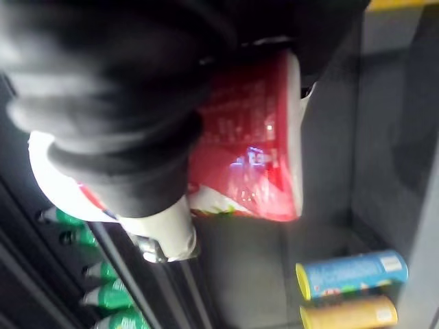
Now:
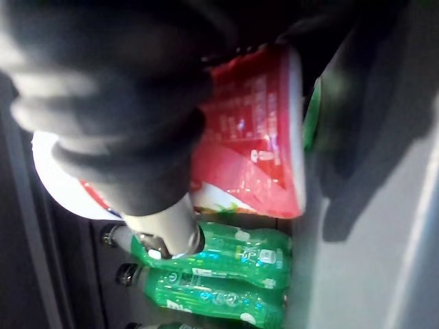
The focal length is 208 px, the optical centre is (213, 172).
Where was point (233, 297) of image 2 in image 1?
hidden
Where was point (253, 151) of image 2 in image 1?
moved
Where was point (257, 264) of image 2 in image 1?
hidden
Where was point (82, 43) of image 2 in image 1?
on the gripper
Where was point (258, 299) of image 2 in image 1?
hidden
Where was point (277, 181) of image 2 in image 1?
moved
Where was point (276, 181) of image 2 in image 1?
moved
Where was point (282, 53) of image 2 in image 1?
on the gripper
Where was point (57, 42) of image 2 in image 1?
on the gripper
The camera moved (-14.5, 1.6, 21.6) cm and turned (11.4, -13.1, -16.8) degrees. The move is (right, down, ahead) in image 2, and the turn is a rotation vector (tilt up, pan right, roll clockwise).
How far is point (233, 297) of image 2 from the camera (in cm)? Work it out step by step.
Match in image 1: hidden, so can't triangulate
Depth ≈ 29.1 cm
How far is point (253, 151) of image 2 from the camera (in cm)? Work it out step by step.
Match in image 1: it moved, so can't triangulate
Depth ≈ 7.9 cm
